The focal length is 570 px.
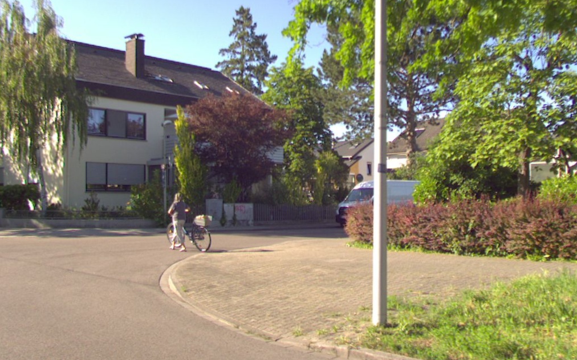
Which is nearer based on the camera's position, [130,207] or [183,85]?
[130,207]

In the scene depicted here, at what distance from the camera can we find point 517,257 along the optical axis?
12.0 m

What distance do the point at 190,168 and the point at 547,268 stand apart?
1842 centimetres

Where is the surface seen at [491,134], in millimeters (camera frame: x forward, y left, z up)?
(15889, -5646, 1224)

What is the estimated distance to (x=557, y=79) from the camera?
15508 millimetres

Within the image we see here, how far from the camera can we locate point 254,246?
63.0 feet

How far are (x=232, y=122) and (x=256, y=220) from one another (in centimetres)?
496

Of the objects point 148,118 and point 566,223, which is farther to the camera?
point 148,118

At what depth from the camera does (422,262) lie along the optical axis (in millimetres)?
12138

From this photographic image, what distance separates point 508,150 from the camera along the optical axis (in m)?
17.2

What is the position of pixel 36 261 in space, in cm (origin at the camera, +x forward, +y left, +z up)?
(1364, 607, -190)

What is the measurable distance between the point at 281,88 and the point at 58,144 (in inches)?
1073

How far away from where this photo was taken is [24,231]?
24.4m

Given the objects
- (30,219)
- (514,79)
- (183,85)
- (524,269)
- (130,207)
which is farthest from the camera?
(183,85)

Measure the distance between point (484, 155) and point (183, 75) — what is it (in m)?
27.2

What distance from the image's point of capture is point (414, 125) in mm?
38606

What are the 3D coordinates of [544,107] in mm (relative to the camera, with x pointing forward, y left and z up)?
(16548, -7405, 2029)

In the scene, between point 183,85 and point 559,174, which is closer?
point 559,174

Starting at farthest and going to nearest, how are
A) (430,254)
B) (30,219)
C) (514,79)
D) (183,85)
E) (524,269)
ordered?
(183,85), (30,219), (514,79), (430,254), (524,269)

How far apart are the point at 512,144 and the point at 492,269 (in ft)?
17.9

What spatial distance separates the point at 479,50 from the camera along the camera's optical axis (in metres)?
8.10

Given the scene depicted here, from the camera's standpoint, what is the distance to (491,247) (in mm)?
12444

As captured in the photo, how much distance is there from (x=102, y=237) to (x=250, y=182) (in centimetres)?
839
